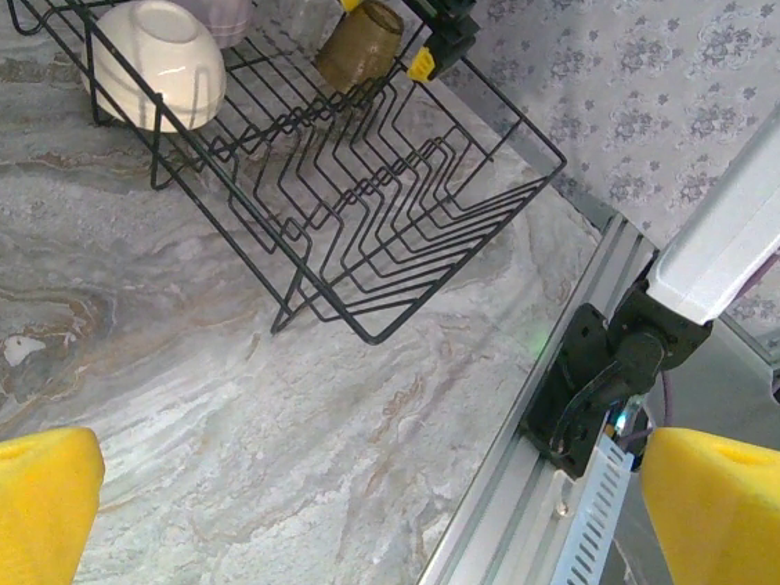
Q1. The tan cup stays where it is. Does the rack located at (331, 179) need to move up or down in the image to get there?
A1. Up.

Q2. Given a 14 centimetres finger opening, is the tan cup too wide? Return a boolean.
A2. False

